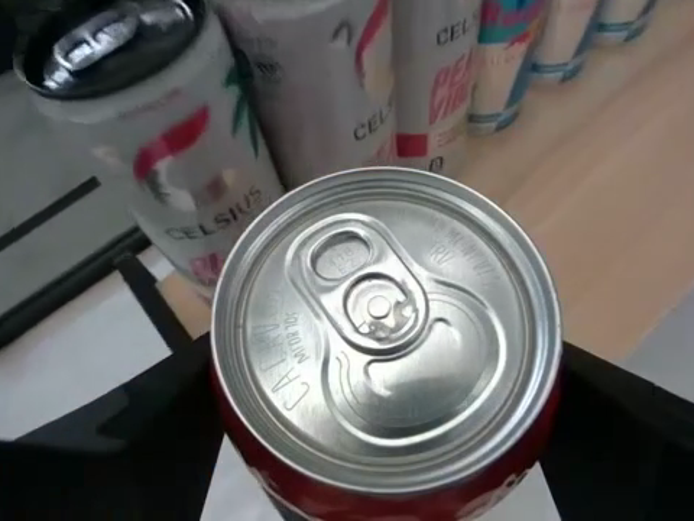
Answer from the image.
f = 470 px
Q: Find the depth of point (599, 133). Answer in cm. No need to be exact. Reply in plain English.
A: The distance between the lens and point (599, 133) is 28 centimeters.
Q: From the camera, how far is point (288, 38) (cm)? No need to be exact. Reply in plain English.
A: Measured from the camera, point (288, 38) is 14 centimeters away.
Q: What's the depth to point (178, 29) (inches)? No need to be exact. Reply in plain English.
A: Along the camera's viewing axis, point (178, 29) is 5 inches out.
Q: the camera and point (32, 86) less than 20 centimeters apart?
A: Yep.
